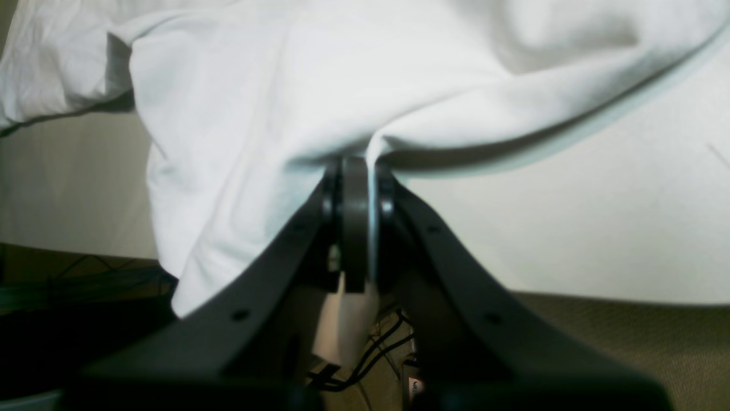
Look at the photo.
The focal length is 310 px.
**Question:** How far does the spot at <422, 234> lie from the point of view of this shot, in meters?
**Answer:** ~0.080 m

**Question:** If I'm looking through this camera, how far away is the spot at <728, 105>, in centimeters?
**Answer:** ~8.4 cm

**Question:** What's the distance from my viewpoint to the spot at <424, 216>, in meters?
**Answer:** ~0.087 m

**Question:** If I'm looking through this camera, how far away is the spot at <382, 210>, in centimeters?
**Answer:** ~9.3 cm

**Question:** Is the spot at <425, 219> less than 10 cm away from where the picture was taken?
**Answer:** Yes

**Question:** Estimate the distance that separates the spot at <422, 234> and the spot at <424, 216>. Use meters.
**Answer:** ~0.008 m

